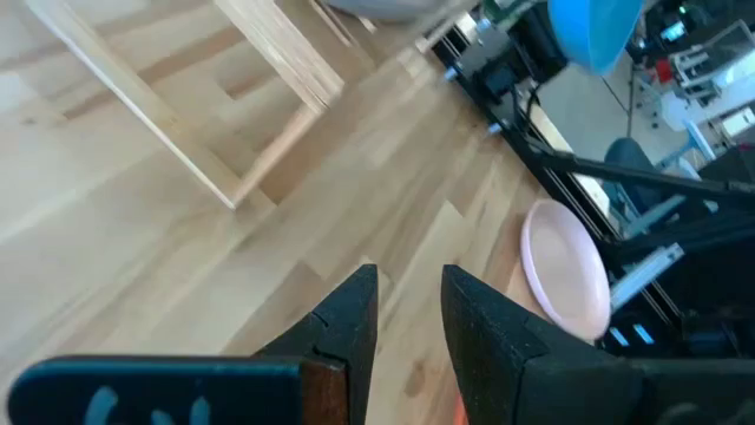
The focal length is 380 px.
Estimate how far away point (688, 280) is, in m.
0.74
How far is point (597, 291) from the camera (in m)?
0.58
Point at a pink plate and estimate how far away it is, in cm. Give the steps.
Position in the image: (562, 261)
Endpoints: (533, 207), (598, 337)
Apparent size = sqrt((598 - 533)^2 + (337 - 207)^2) = 145 px
Actual size: about 20.2 cm
Distance = focal length * actual size / apparent size = 380 * 20.2 / 145 = 52.9 cm
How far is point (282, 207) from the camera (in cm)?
32.8
